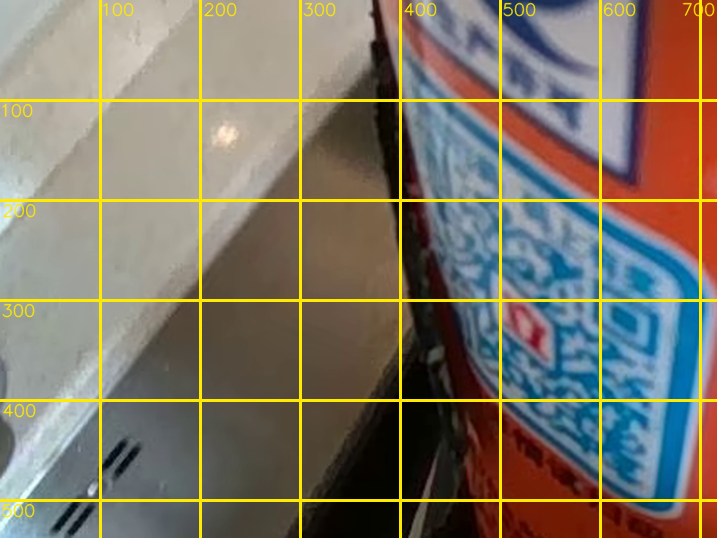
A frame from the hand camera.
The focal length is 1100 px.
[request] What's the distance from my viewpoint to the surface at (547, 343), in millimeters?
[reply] About 66mm
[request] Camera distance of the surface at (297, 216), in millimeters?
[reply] About 531mm
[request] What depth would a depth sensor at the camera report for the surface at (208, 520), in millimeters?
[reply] About 575mm
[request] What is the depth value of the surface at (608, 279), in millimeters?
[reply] About 59mm
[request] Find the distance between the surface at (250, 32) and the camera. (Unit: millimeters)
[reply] About 562mm
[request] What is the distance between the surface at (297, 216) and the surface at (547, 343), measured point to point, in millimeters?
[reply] About 467mm
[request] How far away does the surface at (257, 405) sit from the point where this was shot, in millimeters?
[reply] About 566mm
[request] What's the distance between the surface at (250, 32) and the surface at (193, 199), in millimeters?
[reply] About 92mm
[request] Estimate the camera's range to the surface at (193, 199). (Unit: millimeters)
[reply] About 527mm
